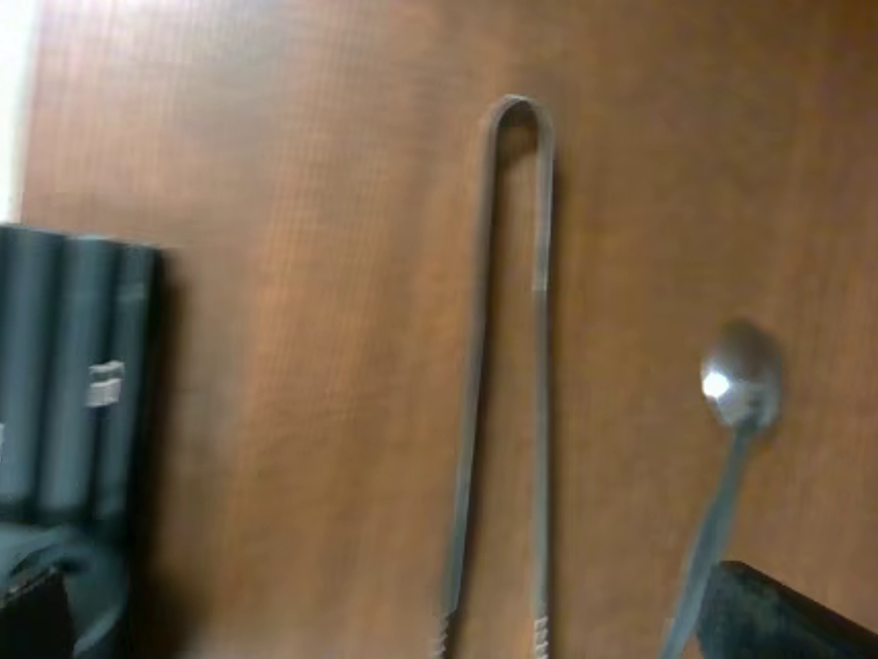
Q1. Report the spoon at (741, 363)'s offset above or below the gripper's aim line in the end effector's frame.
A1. Down 1.3 inches.

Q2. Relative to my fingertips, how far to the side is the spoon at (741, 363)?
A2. Right 5.1 inches.

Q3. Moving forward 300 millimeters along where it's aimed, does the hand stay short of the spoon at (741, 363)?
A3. No.

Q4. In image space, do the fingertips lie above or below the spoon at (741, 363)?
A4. Below.

